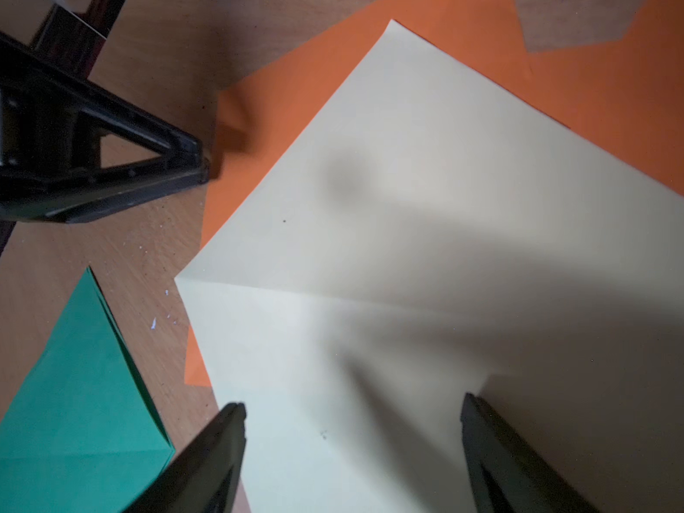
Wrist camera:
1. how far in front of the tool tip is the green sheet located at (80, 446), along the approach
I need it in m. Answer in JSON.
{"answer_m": 0.057}
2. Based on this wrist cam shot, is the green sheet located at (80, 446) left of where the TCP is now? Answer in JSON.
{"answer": true}
